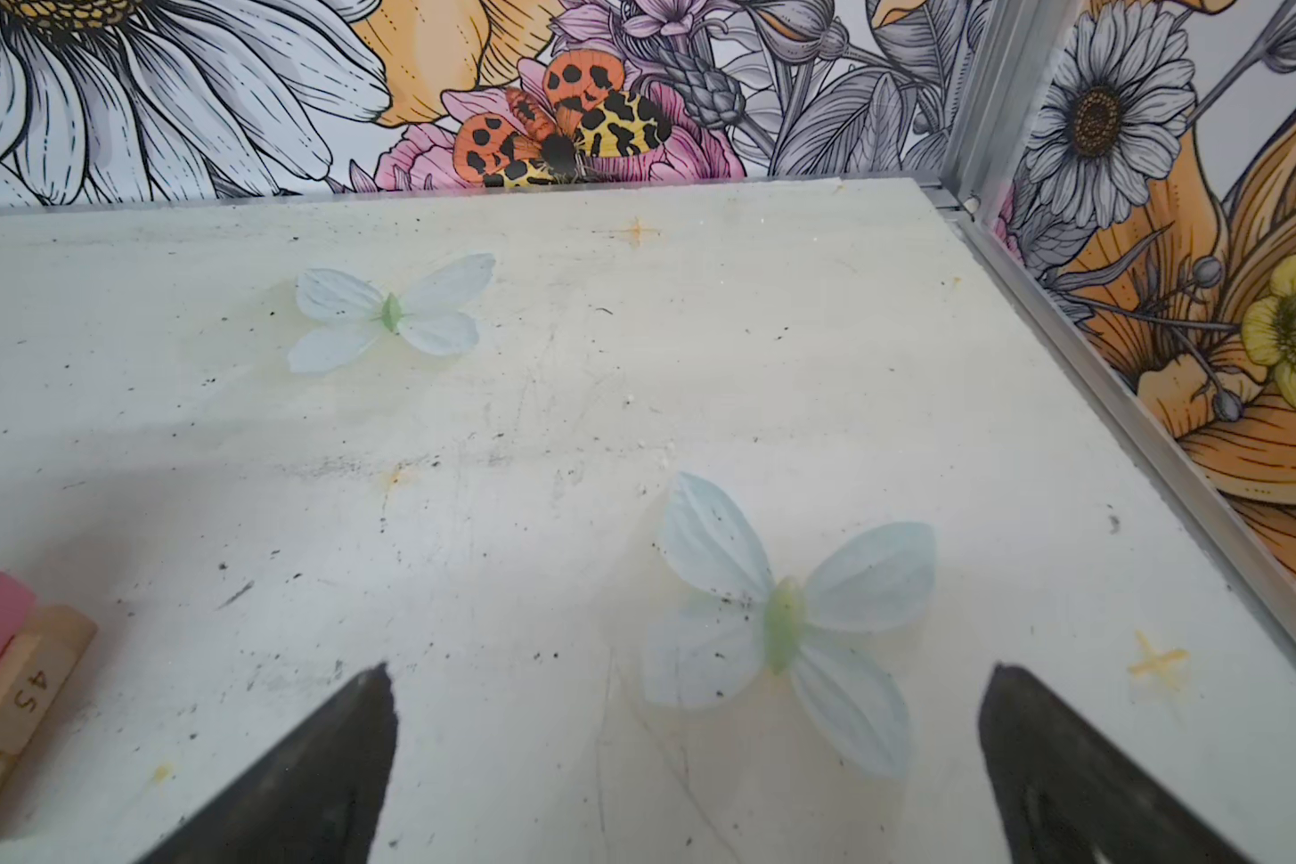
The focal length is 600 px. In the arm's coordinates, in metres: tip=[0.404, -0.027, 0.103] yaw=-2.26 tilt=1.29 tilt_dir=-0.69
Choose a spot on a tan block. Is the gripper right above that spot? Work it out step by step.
Tan block: pixel (20, 688)
Going straight down, the gripper lands at: (678, 848)
Gap right in the image ~ -0.176 m
Gap up in the image ~ 0.028 m
Image right, in the arm's axes = (cos(yaw), sin(yaw)) = (cos(-2.26), sin(-2.26)) = (-0.636, -0.772)
Image up, in the arm's axes = (-sin(yaw), cos(yaw)) = (0.772, -0.636)
Move = gap right * image right + gap up * image up = -0.176 * (-0.636, -0.772) + 0.028 * (0.772, -0.636) = (0.134, 0.118) m
New position = tip + move = (0.404, -0.027) + (0.134, 0.118) = (0.538, 0.091) m
Length of the move = sqrt(0.134**2 + 0.118**2) = 0.179 m
Lined up (within 0.02 m)? 0.179 >= 0.02, so no
